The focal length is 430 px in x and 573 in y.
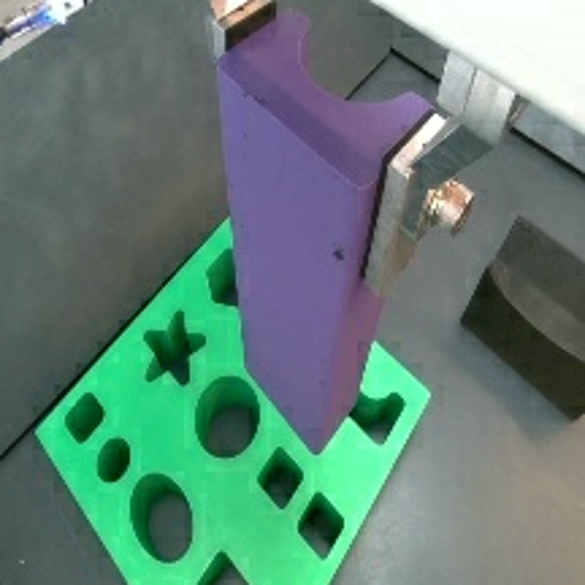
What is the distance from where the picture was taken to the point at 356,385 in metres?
0.216

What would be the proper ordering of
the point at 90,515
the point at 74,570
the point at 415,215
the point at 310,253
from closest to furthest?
the point at 415,215
the point at 310,253
the point at 90,515
the point at 74,570

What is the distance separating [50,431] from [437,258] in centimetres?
39.0

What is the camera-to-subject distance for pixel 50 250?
376 mm

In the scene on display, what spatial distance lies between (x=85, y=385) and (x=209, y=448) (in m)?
0.112

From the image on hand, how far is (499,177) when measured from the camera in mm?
513

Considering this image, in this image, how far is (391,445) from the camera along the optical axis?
1.085 ft

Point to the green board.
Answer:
[115,369]

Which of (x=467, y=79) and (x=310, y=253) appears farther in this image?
(x=310, y=253)

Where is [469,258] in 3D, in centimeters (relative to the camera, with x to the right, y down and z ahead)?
(19.3, -2.8, 46.3)

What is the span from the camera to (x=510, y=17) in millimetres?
66

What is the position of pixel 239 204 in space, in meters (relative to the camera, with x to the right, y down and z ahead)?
(-0.020, -0.025, 0.161)

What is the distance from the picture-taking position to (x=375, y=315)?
179 millimetres

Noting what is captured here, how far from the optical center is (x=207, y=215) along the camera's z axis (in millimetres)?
462

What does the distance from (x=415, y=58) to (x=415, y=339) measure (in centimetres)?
33.2

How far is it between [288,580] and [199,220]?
283mm

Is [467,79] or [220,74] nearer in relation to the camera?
[467,79]

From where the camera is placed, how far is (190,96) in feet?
1.458
